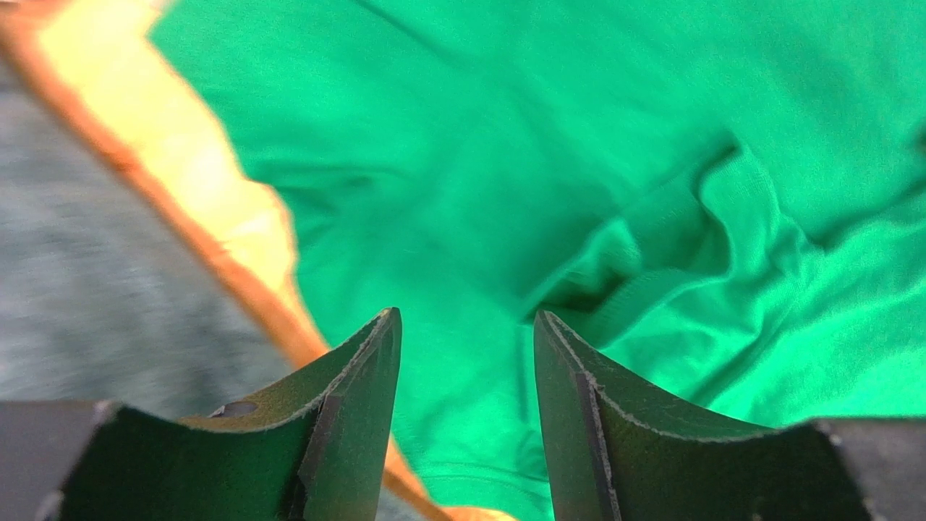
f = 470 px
Report the depth value at the green cloth at x=634, y=165.
=> Around 225 mm.
Left or right: which way must the jaws travel to line up with the green cloth at x=634, y=165?
=> Right.
